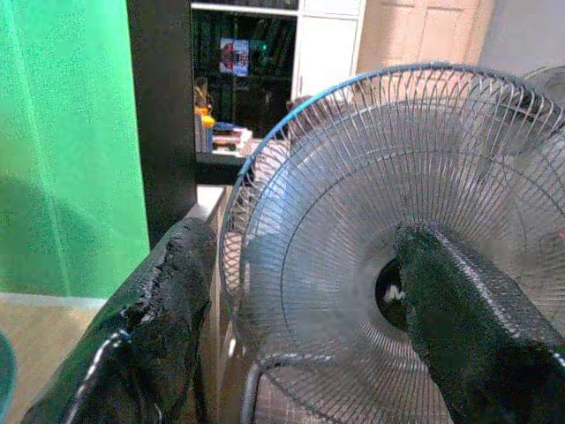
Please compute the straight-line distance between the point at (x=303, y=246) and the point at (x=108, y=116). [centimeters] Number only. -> 21.1
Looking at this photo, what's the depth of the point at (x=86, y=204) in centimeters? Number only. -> 31.8
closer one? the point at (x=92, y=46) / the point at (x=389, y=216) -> point at (x=92, y=46)
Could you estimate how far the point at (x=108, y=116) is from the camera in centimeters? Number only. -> 28.9
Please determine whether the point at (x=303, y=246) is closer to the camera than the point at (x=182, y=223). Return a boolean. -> False
